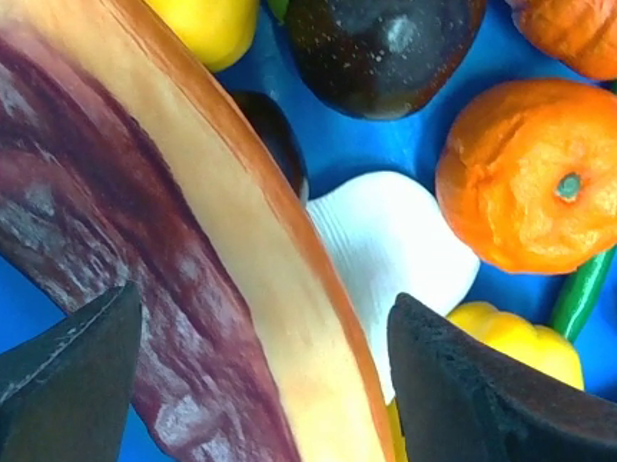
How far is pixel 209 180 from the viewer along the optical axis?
15.5 centimetres

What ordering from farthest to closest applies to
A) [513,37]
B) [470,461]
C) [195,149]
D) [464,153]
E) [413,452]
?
[513,37] > [464,153] > [195,149] > [413,452] > [470,461]

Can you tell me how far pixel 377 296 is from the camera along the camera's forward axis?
23.7 cm

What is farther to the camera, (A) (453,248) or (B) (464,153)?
(A) (453,248)

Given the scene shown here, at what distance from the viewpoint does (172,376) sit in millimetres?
182

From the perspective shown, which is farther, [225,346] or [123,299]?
[225,346]

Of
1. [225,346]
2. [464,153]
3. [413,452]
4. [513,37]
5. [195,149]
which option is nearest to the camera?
[413,452]

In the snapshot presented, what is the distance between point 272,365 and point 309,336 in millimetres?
15

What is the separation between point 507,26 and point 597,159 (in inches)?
2.64

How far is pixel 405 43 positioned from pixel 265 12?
0.237 feet

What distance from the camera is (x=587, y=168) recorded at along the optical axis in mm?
204

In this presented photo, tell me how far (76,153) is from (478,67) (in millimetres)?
157

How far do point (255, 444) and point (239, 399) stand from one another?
0.055 feet

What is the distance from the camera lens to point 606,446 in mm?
57

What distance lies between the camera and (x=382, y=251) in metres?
0.237

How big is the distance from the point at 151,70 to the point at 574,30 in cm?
13.3

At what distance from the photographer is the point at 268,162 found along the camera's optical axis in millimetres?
161

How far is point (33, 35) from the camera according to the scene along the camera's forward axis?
14.4cm

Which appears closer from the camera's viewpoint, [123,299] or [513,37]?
[123,299]

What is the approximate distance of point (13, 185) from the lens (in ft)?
0.535

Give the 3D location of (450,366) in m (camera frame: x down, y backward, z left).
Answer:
(0.021, -0.099, -0.022)

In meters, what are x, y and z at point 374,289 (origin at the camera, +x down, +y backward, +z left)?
(0.022, -0.237, -0.024)

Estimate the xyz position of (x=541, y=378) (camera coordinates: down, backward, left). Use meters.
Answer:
(0.022, -0.096, -0.035)
